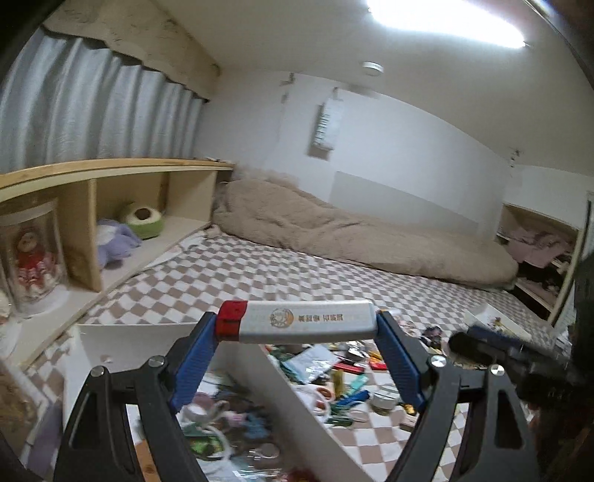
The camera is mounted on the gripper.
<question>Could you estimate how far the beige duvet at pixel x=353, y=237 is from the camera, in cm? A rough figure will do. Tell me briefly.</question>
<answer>Depth: 108 centimeters.</answer>
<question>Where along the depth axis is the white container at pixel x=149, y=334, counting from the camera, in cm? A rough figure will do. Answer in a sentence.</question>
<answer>The depth is 26 centimeters.</answer>
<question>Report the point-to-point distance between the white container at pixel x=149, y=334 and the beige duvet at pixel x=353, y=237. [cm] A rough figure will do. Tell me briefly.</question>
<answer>Around 98 centimeters, point to point.</answer>
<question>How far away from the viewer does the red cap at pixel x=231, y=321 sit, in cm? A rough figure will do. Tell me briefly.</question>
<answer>About 10 centimeters from the camera.</answer>
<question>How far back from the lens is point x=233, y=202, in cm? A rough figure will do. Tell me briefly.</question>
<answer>Roughly 101 centimeters from the viewpoint.</answer>
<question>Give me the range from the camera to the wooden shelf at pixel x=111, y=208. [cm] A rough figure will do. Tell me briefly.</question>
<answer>Approximately 61 centimeters.</answer>
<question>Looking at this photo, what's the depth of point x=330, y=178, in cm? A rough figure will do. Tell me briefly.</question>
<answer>Roughly 126 centimeters from the viewpoint.</answer>
